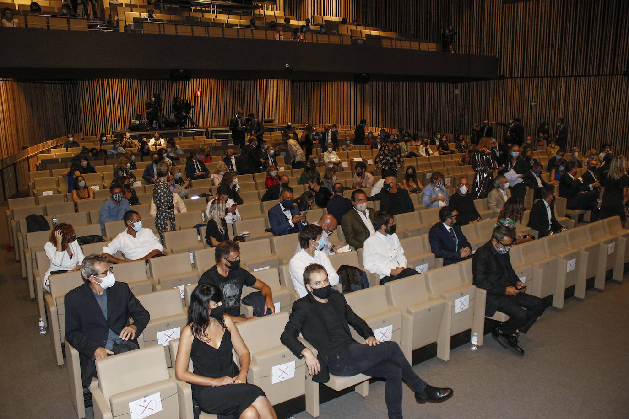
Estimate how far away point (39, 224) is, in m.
6.215
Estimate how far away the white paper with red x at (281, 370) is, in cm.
345.7
